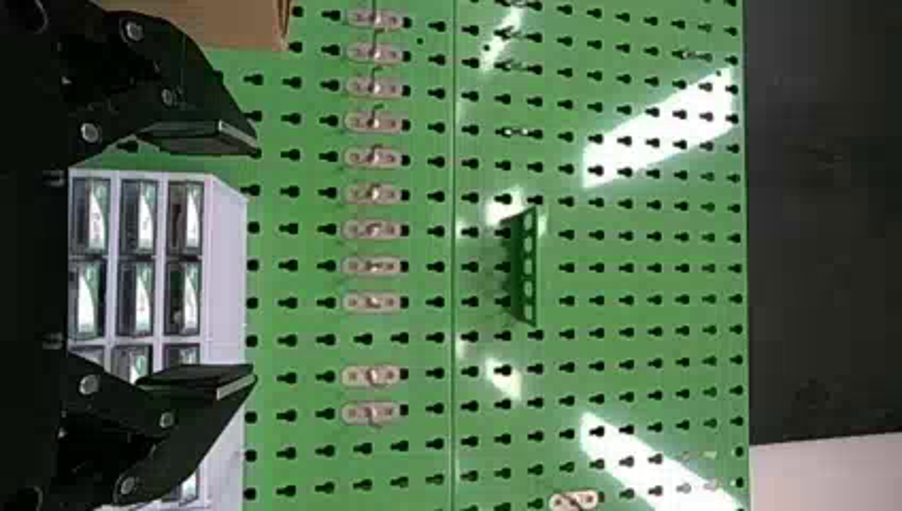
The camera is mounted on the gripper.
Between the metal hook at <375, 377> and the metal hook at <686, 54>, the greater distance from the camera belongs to the metal hook at <686, 54>.
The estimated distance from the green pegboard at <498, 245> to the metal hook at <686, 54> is 18.5 inches.
